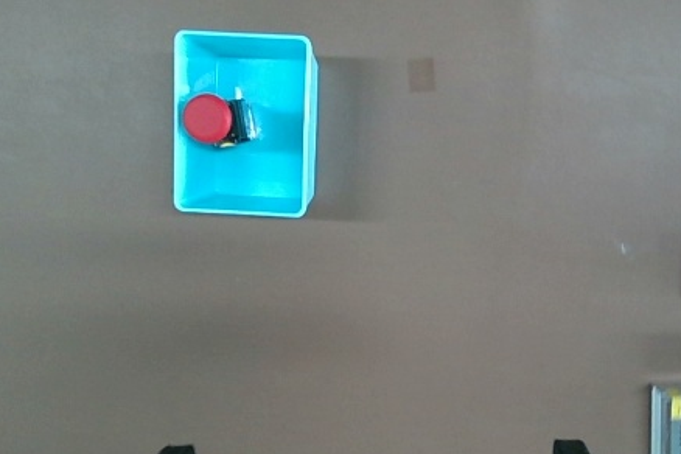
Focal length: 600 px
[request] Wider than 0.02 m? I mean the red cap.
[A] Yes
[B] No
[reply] [A] Yes
